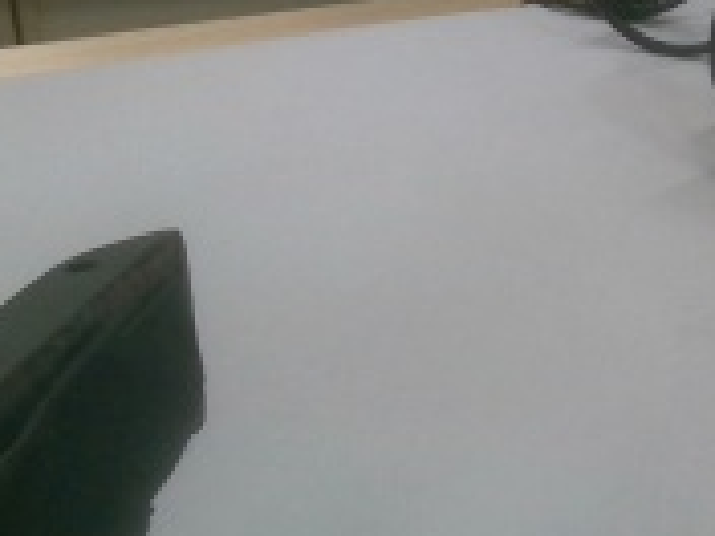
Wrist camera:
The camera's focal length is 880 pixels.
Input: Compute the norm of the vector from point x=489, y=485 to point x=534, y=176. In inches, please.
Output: about 6.3 in
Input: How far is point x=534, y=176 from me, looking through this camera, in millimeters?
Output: about 337 mm
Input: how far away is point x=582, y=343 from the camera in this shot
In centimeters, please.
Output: about 25.2 cm
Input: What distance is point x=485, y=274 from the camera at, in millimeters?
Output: about 282 mm
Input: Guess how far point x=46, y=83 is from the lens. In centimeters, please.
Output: about 39.8 cm
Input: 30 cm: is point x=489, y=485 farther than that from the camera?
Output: no
